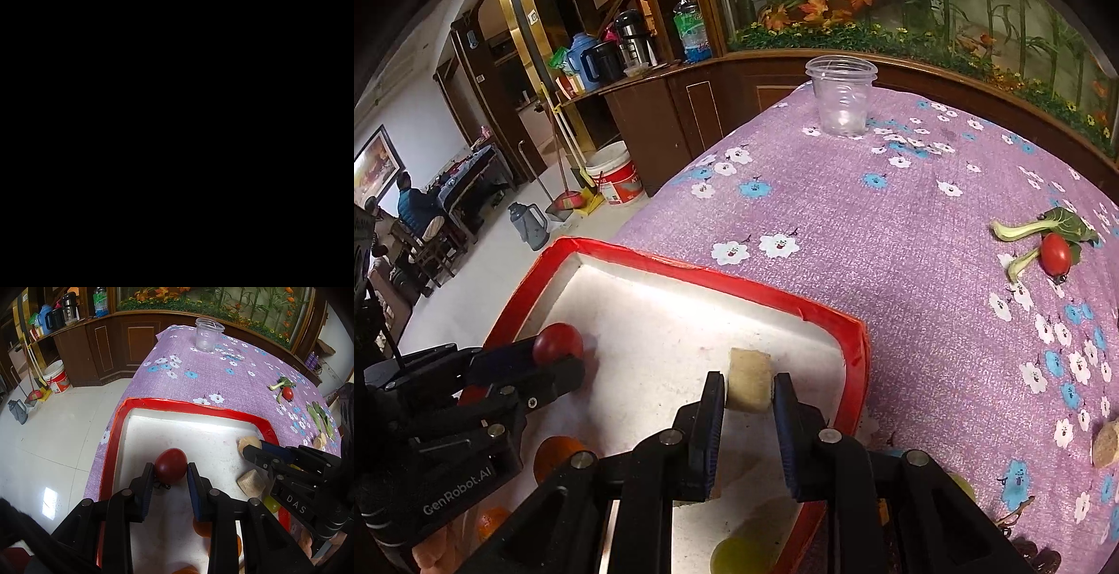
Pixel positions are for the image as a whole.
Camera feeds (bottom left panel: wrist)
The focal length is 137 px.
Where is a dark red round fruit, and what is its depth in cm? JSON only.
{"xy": [171, 463], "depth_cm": 10.9}
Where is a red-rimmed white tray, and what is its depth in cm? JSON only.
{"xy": [190, 405], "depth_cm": 15.0}
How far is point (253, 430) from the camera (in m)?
0.177
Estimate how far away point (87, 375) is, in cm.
113.8
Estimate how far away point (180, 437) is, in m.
0.158
